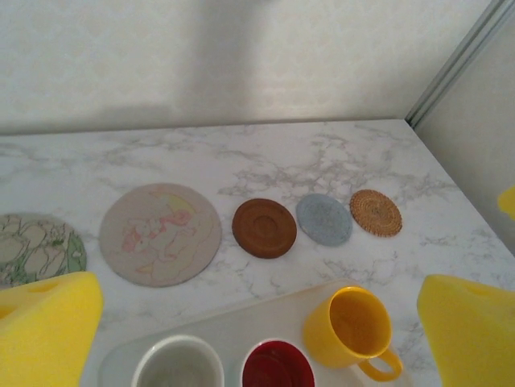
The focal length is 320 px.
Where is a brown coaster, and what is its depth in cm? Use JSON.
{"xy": [372, 210], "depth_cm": 60.9}
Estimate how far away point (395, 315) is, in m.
0.49
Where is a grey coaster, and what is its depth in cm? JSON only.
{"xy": [324, 219], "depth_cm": 56.8}
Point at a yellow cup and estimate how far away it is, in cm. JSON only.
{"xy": [348, 330], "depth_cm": 44.3}
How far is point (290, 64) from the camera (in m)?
0.60
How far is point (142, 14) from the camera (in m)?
0.45
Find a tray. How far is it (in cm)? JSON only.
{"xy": [233, 330], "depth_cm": 41.8}
